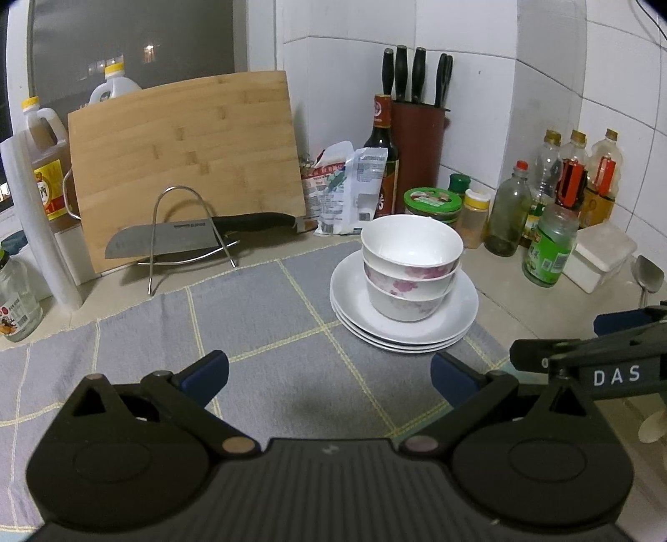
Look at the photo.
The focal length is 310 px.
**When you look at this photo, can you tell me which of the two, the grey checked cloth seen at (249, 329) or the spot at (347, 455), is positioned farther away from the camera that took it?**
Given the grey checked cloth seen at (249, 329) and the spot at (347, 455), the farther one from the lens is the grey checked cloth seen at (249, 329).

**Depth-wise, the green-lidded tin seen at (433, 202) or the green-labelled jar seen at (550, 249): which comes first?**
Of the two, the green-lidded tin seen at (433, 202) and the green-labelled jar seen at (550, 249), the one nearest the camera is the green-labelled jar.

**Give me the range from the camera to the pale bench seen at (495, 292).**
Looking through the camera, the pale bench seen at (495, 292) is about 42.8 cm away.

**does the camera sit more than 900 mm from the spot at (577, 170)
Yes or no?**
No.

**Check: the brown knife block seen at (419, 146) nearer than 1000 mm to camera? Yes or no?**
Yes.

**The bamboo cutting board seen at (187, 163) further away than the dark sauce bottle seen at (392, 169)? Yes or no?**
No.

